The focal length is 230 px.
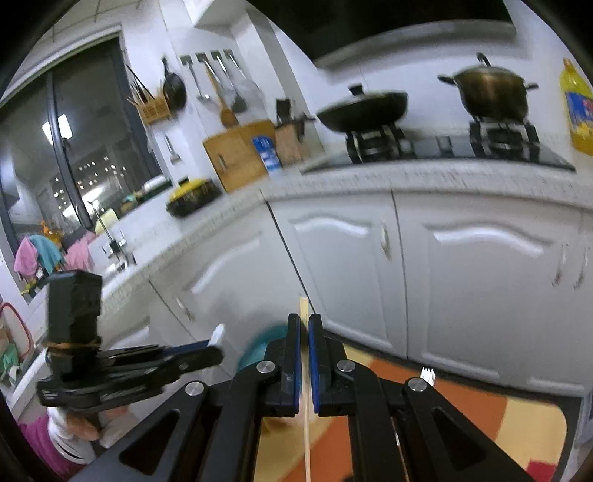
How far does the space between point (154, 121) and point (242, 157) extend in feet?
1.770

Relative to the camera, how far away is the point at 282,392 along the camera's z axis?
7.2 centimetres

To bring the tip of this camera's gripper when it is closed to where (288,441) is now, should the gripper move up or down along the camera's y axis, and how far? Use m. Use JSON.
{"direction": "down", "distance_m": 0.253}

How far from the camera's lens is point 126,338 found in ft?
1.604

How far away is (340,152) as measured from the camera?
0.882m

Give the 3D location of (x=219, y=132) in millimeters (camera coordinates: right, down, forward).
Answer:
(-366, -605, 885)

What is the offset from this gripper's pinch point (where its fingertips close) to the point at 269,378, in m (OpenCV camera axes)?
(-0.012, 0.005, -0.054)

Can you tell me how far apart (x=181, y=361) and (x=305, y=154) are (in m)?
1.064

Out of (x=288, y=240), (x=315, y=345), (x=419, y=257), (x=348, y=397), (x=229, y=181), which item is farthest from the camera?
(x=229, y=181)

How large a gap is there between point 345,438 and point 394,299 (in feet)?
1.581

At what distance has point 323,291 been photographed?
35.54 inches

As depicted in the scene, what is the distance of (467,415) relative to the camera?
21.0cm

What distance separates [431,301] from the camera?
1.849ft

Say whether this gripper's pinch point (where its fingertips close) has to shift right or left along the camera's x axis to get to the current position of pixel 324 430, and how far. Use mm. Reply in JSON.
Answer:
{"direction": "right", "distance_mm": 40}

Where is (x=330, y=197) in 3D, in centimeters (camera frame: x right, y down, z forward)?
(8.6, -17.8, 59.3)

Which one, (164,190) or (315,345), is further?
(164,190)

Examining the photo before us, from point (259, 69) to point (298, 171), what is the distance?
0.714 meters

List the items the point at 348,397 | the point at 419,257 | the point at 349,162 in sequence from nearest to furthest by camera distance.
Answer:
the point at 348,397, the point at 419,257, the point at 349,162

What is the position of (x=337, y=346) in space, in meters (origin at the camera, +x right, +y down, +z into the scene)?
(0.017, 0.037, 0.096)

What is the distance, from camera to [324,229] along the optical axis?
68.7 centimetres

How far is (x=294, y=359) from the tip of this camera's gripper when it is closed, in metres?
0.044

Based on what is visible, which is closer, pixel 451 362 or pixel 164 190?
pixel 451 362

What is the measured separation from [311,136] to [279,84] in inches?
13.11

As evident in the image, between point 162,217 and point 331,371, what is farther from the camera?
point 162,217

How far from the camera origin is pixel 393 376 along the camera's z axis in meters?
0.331

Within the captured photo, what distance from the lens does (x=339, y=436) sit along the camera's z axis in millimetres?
274

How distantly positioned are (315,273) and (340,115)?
0.568 metres
